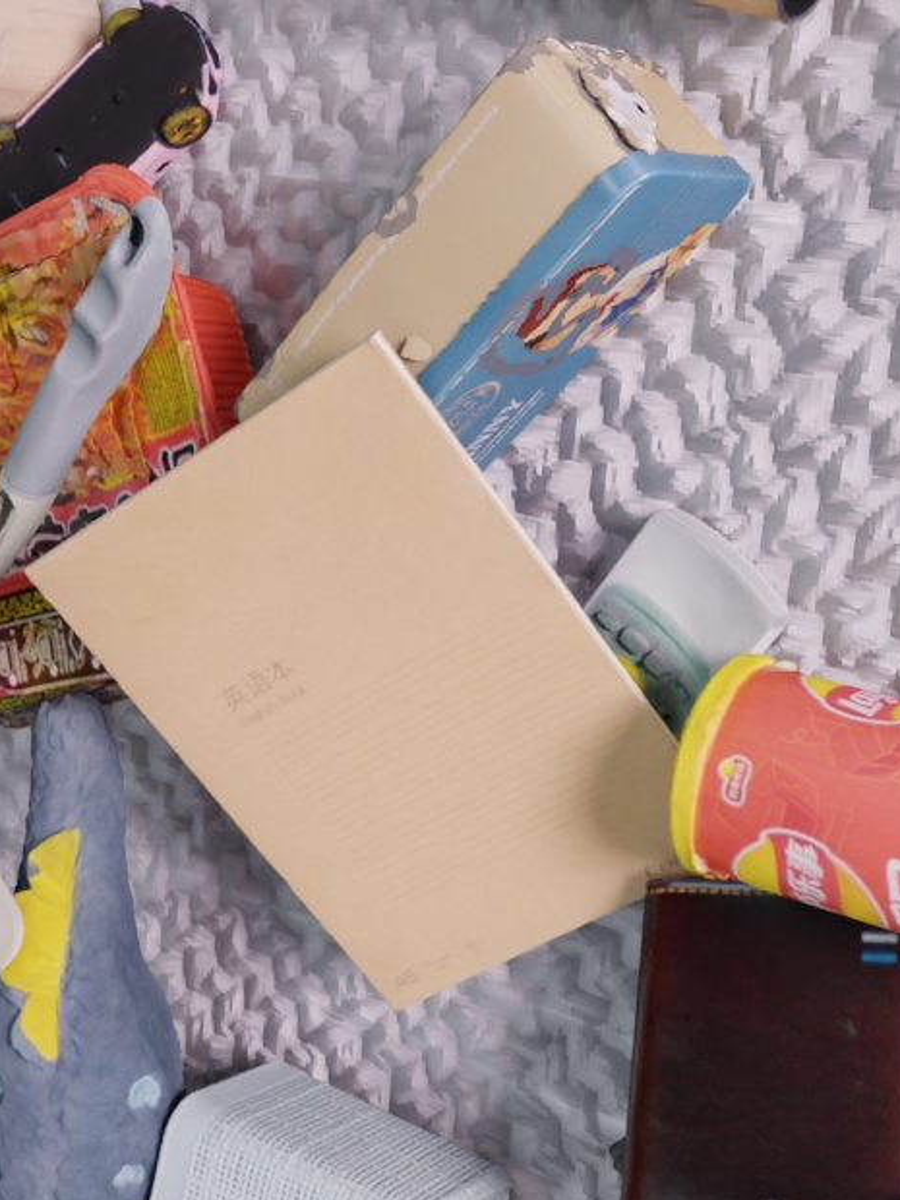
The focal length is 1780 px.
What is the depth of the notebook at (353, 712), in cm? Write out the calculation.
Opposite edges: (206, 446), (563, 936)
Real size ≈ 20.1 cm
Size in pixels = √((563 - 206)² + (936 - 446)²) = 606 px
Distance from the camera = focal length · real size / size in pixels = 1780 · 20.1 / 606 = 59.0 cm
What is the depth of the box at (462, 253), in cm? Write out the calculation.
Opposite edges: (586, 45), (238, 419)
Real size ≈ 16.4 cm
Size in pixels = √((586 - 238)² + (419 - 45)²) = 511 px
Distance from the camera = focal length · real size / size in pixels = 1780 · 16.4 / 511 = 57.1 cm
